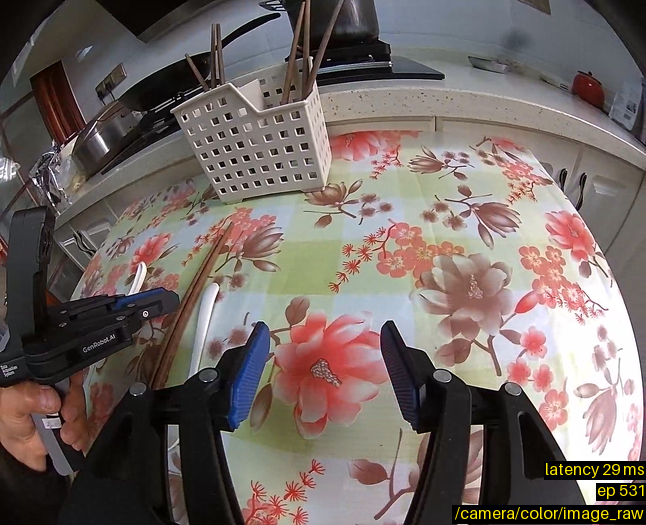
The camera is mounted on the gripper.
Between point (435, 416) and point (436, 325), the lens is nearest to point (435, 416).
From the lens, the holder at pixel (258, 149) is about 234 millimeters away.
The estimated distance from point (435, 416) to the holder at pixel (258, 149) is 263 millimeters.
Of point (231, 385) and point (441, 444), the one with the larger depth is point (231, 385).
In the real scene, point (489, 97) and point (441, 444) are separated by 341 millimeters, point to point.
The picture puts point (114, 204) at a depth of 449 millimeters.
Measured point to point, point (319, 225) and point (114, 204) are 581 millimeters apart.
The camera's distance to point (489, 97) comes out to 200 millimeters.
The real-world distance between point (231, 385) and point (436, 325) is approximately 132 millimeters.
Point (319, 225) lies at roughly 237 millimeters from the camera.
